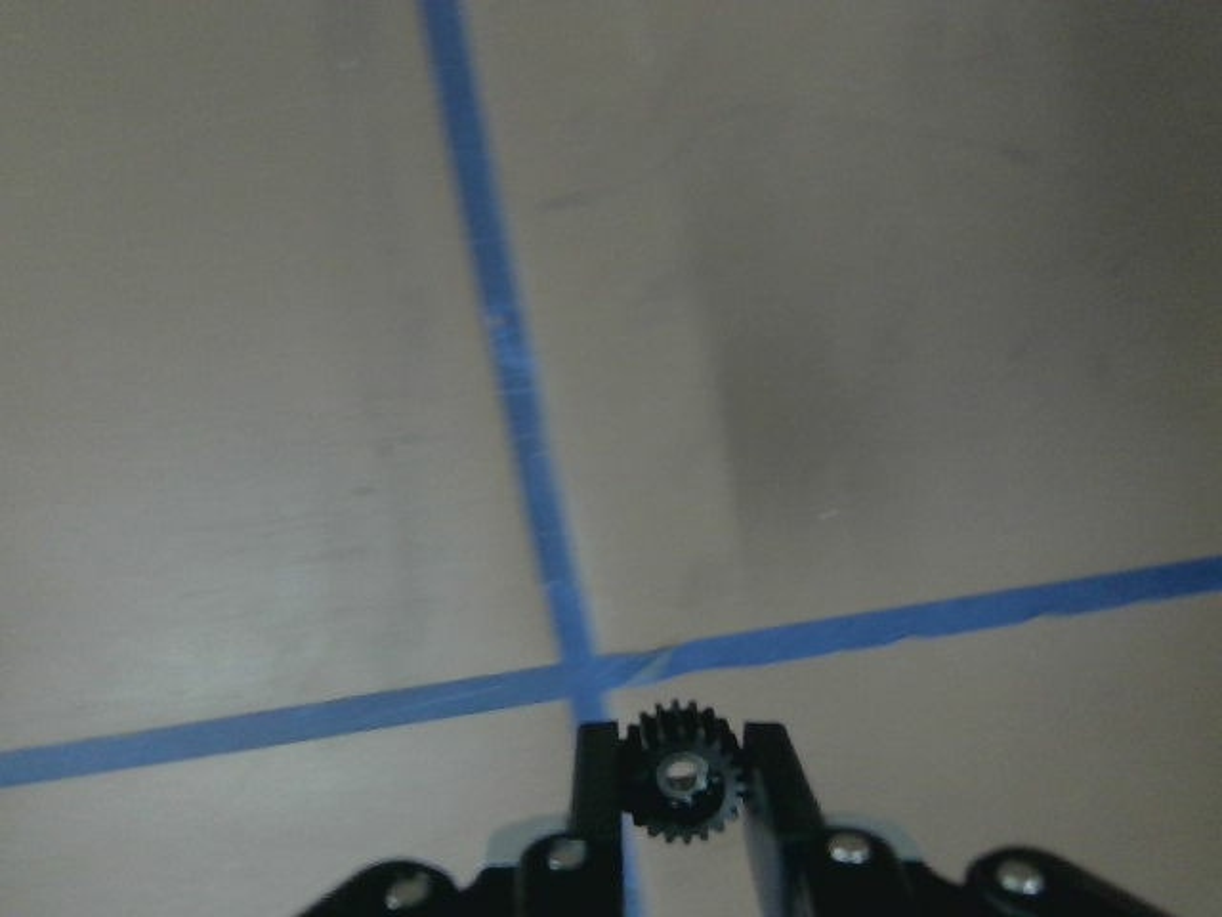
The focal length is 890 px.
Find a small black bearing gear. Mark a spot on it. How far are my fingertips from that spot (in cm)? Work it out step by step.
Where the fingertips would meet: at (680, 778), depth ~ 16.0 cm
Small black bearing gear: at (680, 755), depth ~ 14.2 cm
Forward = object depth - fingertip depth = 14.2 - 16.0 = -1.8 cm
Right of the fingertips ~ -0.1 cm
Down from the fingertips ~ -1.0 cm
Total distance = sqrt(forward**2 + right**2 + down**2) = sqrt((-1.8)**2 + (-0.1)**2 + (-1.0)**2) = 2.1 cm
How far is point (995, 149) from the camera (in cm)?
21.5
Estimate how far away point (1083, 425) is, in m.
0.227
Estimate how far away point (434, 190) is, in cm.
21.4
